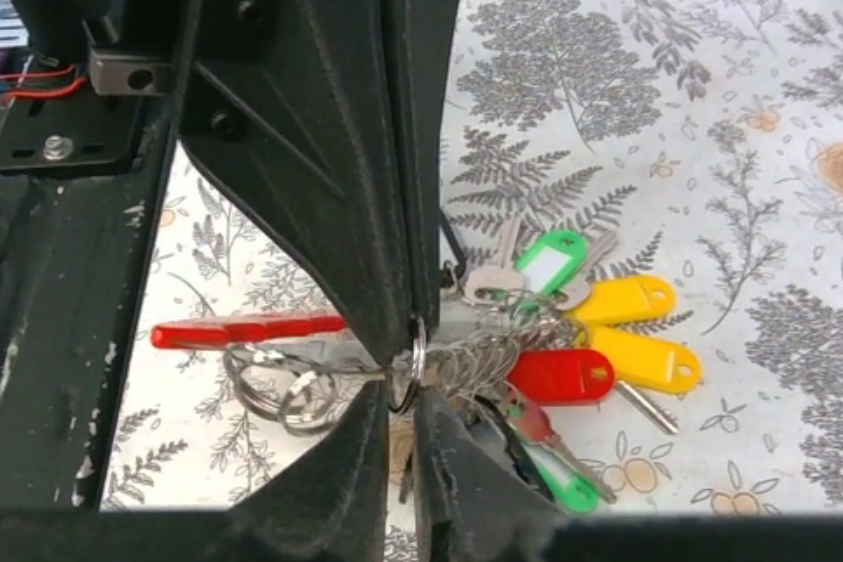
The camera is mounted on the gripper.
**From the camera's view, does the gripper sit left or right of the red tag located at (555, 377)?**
Left

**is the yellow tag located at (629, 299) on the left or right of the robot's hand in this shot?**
Right

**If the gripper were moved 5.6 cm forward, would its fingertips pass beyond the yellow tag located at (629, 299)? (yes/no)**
No

